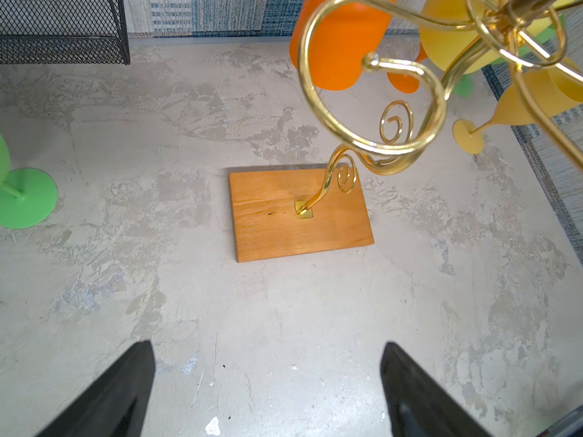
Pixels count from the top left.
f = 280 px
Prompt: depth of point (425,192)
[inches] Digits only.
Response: 20.7

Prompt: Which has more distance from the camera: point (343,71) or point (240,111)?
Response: point (240,111)

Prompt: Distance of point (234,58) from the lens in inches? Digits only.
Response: 18.3

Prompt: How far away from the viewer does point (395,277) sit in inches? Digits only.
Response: 18.2

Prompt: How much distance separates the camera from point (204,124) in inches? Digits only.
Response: 16.5

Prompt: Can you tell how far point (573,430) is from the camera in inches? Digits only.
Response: 19.6

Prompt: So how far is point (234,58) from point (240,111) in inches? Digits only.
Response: 4.0

